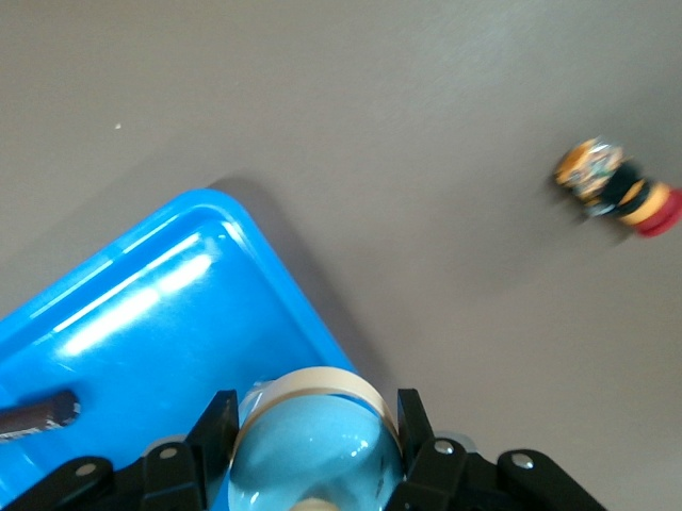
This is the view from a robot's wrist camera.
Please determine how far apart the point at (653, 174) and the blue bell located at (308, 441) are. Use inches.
around 12.5 inches
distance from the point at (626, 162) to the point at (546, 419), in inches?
around 8.4 inches
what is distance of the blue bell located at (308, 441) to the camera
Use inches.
around 4.8 inches
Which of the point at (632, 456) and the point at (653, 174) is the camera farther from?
the point at (632, 456)
